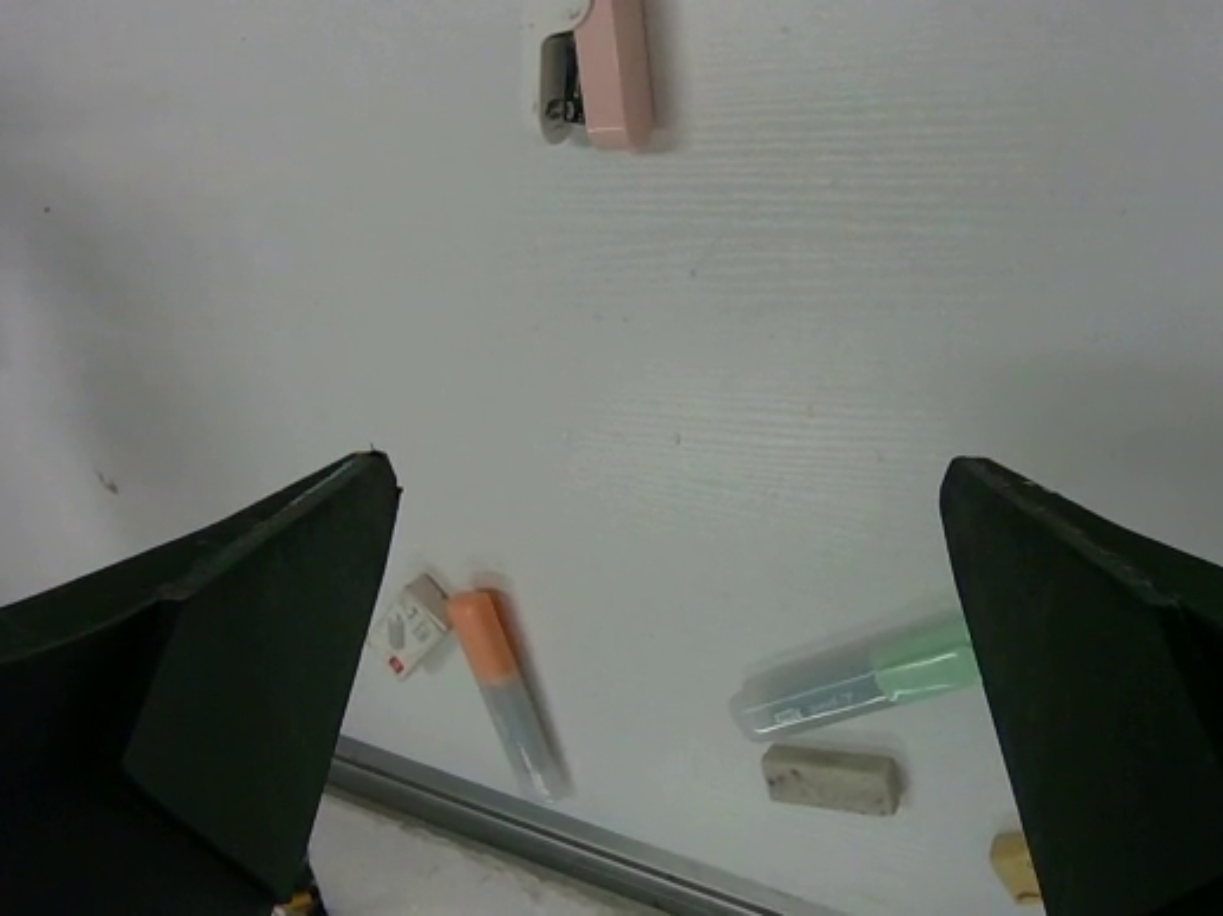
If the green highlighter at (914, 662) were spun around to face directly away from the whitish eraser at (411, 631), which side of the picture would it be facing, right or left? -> right
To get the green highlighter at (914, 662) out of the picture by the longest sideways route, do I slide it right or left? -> left
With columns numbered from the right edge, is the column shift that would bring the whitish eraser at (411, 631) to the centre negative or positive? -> negative
